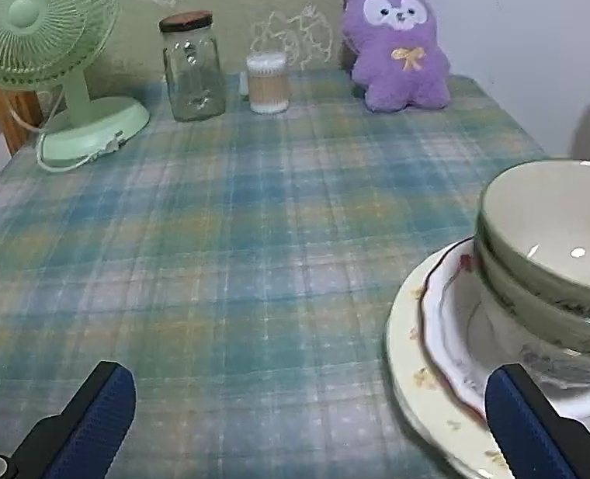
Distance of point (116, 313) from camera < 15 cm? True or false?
false
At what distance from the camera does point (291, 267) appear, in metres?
Depth: 0.389 m.
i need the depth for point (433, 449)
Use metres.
0.252 m from the camera.
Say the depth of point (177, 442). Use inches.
Somewhere near 10.5 in.
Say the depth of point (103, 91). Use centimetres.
Roughly 73.5 cm.
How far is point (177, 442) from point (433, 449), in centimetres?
The distance is about 15.3 cm.
